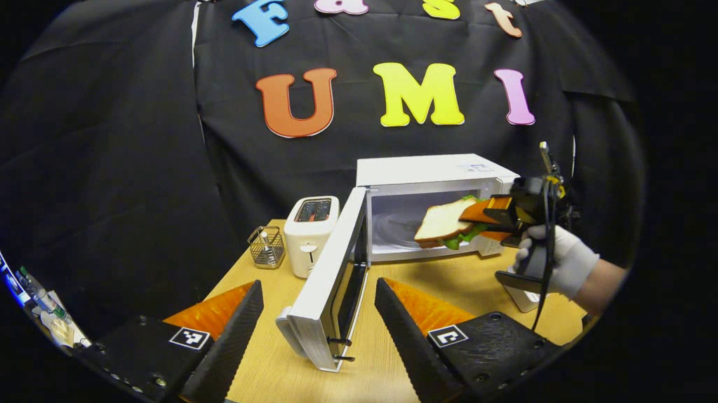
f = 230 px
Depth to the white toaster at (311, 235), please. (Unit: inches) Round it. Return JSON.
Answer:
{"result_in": 17}
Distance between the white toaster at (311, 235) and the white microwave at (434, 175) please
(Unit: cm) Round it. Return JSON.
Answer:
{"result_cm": 30}
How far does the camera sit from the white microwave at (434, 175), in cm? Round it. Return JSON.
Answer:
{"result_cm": 47}
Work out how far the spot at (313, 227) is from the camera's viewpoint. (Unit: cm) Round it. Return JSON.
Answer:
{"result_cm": 45}
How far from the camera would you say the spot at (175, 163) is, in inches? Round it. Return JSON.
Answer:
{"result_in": 23}
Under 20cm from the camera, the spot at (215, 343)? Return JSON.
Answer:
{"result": true}
